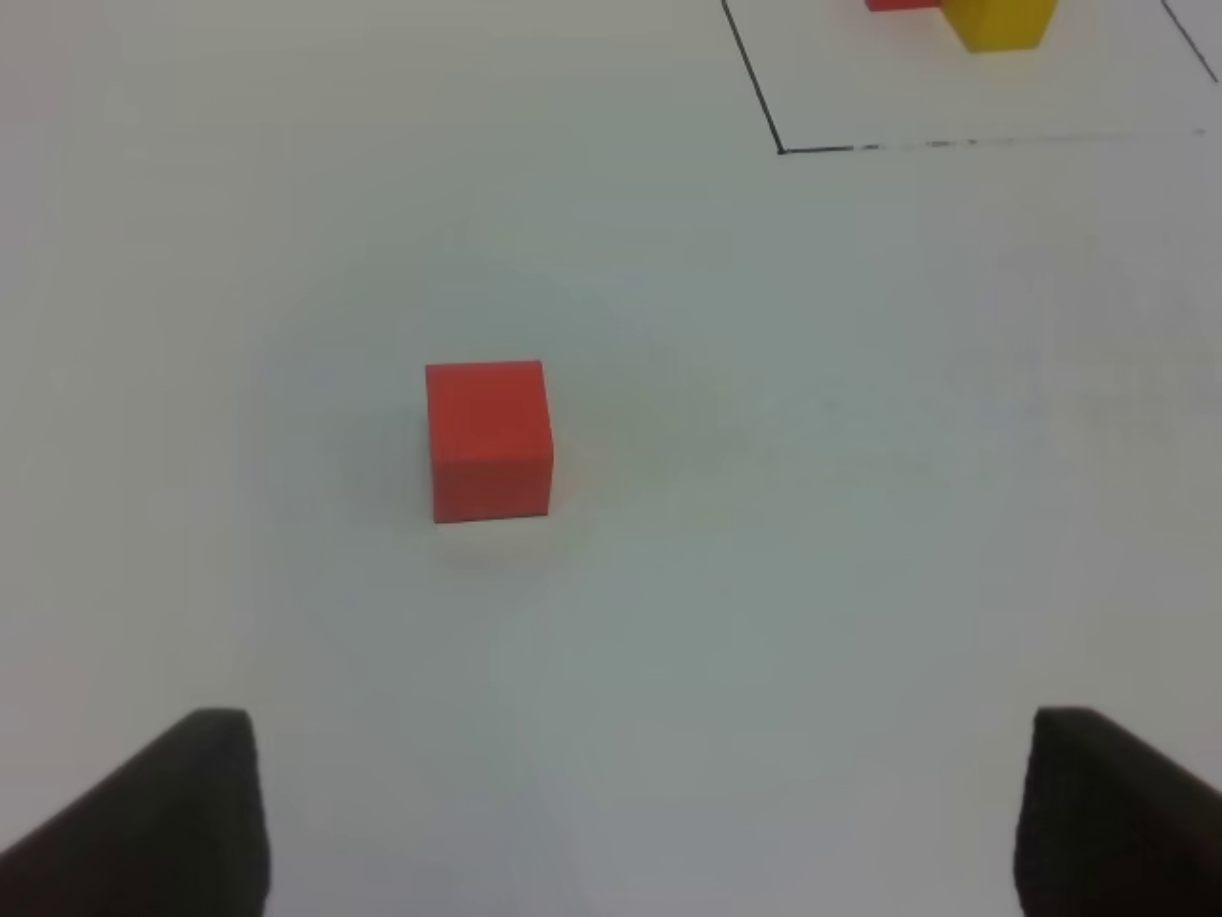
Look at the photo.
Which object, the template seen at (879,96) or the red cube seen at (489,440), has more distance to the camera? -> Between the template seen at (879,96) and the red cube seen at (489,440), the more distant from the lens is the template.
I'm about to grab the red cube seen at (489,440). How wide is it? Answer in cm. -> To grasp the red cube seen at (489,440), the gripper must open about 3.7 centimeters.
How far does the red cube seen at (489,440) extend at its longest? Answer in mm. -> Judging from the image, the red cube seen at (489,440) is about 53 millimeters long.
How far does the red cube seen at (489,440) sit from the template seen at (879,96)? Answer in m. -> The real-world distance between the template seen at (879,96) and the red cube seen at (489,440) is approximately 0.289 meters.
